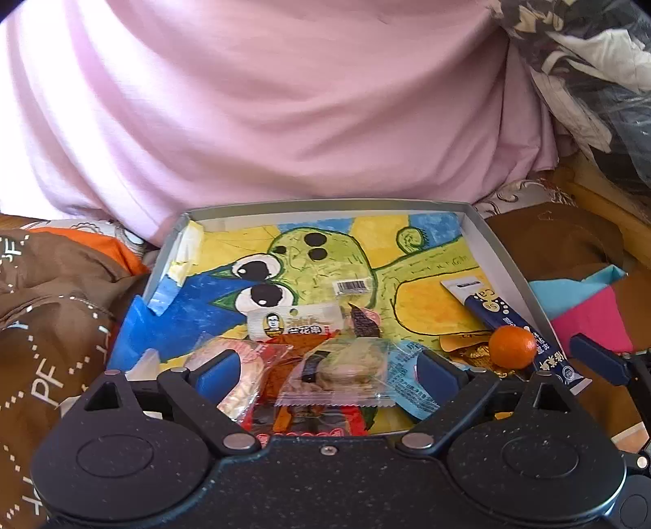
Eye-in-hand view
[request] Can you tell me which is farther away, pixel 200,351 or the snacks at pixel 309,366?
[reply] pixel 200,351
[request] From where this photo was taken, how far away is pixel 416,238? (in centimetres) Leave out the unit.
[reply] 33
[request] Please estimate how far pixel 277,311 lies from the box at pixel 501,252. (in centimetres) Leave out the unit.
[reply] 23
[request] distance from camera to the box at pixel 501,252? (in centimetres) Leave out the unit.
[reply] 28
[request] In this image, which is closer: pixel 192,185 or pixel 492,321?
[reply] pixel 492,321
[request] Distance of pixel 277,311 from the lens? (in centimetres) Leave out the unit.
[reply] 26
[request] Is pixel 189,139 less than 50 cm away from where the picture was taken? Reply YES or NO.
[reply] YES.
